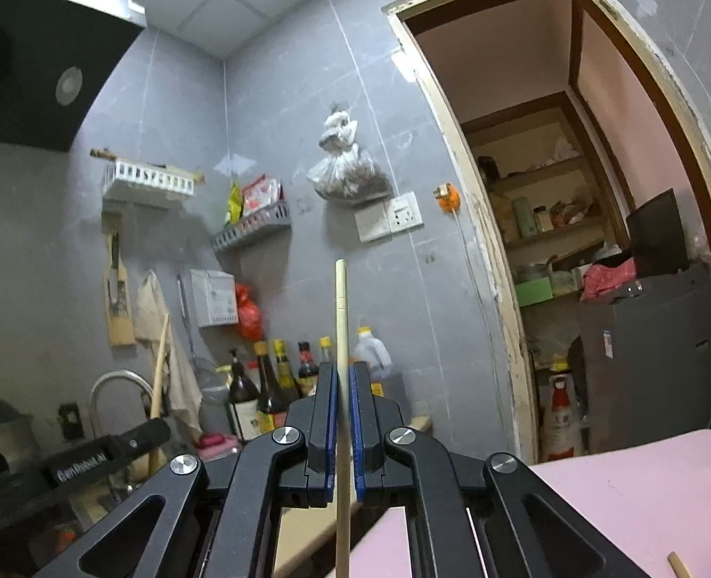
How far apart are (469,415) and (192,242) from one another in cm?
91.3

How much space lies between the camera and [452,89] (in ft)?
6.183

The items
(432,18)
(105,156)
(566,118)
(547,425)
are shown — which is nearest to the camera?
(105,156)

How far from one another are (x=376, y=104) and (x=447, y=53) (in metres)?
1.260

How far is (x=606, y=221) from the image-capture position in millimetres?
1528

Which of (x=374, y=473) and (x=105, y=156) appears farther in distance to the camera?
(x=105, y=156)

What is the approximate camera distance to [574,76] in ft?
4.287

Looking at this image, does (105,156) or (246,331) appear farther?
(246,331)

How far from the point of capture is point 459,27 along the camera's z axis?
1334 mm

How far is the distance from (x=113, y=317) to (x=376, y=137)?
827mm

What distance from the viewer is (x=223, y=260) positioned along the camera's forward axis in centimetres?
100.4

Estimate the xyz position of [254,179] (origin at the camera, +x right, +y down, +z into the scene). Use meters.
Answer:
(-0.346, -0.380, 1.050)

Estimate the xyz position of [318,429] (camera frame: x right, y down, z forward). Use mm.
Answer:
(-10, 39, 84)

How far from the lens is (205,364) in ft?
2.775

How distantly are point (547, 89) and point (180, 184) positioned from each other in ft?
7.114

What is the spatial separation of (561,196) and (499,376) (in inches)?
63.16

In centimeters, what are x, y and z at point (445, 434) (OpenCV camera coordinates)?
(22.7, 36.2, 73.8)

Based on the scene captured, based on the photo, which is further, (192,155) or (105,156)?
(192,155)

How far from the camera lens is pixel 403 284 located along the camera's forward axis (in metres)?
0.802

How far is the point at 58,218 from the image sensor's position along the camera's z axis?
0.533 meters

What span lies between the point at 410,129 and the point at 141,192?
0.730 meters

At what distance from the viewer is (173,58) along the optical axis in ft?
3.040

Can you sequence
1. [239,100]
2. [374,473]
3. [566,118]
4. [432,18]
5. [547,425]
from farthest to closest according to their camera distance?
[566,118] → [547,425] → [239,100] → [432,18] → [374,473]
